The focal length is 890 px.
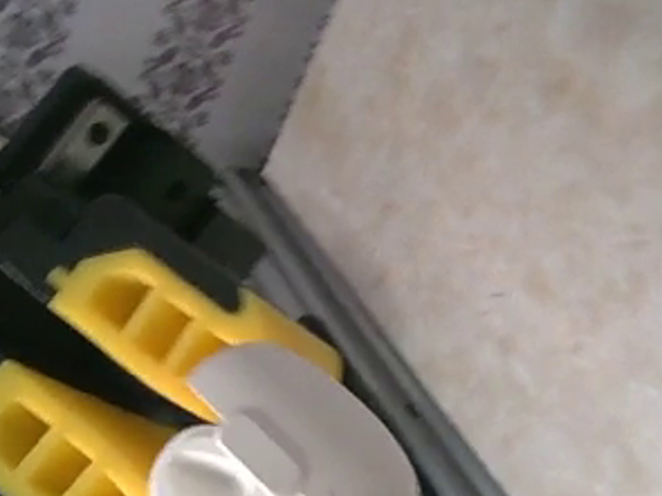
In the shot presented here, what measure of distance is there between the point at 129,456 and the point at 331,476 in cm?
5.1

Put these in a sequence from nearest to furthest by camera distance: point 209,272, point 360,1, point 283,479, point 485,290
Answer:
point 283,479
point 209,272
point 485,290
point 360,1

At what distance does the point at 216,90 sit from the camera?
2.566 feet

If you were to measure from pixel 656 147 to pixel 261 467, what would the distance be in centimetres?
34.3

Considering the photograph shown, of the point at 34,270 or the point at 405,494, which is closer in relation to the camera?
the point at 405,494

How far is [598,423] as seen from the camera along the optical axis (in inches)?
16.58

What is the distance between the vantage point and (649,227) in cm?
41.3

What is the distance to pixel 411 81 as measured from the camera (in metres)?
0.60

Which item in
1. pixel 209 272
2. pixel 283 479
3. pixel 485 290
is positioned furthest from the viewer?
pixel 485 290

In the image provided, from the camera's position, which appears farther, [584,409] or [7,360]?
[584,409]

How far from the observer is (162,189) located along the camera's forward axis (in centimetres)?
21.4

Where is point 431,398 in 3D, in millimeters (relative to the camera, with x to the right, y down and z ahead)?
(61, 90, 531)

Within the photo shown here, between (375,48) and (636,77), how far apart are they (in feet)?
0.83

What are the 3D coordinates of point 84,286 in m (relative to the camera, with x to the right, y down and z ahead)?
(-0.047, 0.007, 0.176)

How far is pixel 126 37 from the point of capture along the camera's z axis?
2.389 feet

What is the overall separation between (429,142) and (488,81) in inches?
2.35

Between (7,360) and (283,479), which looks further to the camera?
(7,360)

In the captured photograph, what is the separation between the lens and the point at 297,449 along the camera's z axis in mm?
133

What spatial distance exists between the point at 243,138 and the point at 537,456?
45.8 cm

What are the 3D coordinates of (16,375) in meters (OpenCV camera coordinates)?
(-0.059, 0.024, 0.174)

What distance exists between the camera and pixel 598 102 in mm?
454

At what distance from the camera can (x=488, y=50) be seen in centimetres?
53.9

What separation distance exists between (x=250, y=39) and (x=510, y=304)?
392mm
